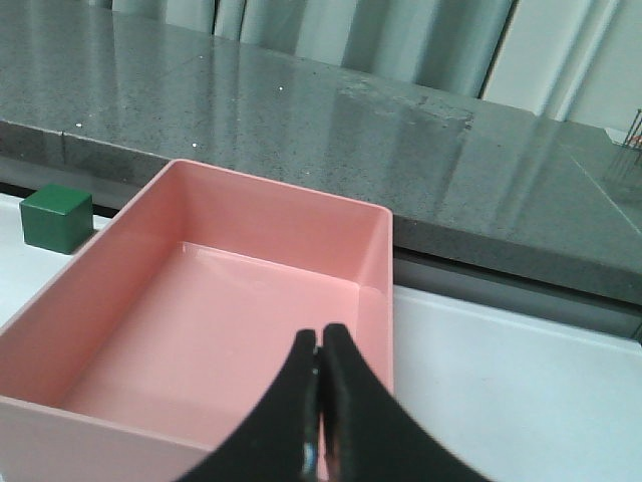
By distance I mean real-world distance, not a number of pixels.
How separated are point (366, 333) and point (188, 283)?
19.3 cm

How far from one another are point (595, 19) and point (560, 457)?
93.3 cm

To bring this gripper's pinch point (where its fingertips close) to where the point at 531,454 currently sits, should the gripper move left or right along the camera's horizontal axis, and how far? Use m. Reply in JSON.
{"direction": "right", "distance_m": 0.178}

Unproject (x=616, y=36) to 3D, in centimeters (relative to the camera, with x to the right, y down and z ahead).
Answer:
(61.9, -39.9, 103.1)

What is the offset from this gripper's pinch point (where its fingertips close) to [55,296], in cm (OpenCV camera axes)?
(-18.0, 1.4, 22.1)

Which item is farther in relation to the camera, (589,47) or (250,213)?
(589,47)

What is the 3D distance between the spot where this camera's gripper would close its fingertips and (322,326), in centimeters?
38.4

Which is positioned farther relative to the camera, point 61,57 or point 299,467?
point 61,57

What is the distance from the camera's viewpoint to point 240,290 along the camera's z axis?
1.696 feet

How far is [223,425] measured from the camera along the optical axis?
0.379 m

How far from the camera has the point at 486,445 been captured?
422 mm

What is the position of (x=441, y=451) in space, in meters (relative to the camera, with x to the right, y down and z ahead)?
(0.017, 0.030, 0.068)

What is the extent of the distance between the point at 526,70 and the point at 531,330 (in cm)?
72.1

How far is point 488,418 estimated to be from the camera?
44.8cm

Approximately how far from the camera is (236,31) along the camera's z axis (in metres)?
1.109

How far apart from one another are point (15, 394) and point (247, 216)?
0.283 m

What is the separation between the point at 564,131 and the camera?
1027mm

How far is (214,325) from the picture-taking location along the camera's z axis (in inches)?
18.36

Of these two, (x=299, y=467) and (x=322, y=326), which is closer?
(x=299, y=467)

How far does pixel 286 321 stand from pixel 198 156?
215mm

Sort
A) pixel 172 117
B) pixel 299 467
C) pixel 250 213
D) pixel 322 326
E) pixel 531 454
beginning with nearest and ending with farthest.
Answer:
1. pixel 299 467
2. pixel 531 454
3. pixel 322 326
4. pixel 250 213
5. pixel 172 117

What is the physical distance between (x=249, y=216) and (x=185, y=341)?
0.158 metres

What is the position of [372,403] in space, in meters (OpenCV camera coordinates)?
(0.009, 0.028, 0.080)

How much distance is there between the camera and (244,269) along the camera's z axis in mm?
548

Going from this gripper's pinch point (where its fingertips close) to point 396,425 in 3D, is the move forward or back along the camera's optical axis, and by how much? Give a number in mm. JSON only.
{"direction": "back", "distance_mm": 43}

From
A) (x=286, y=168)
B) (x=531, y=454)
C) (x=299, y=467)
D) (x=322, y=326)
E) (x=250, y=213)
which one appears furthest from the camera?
(x=286, y=168)

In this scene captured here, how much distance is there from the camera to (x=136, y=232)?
1.473 ft
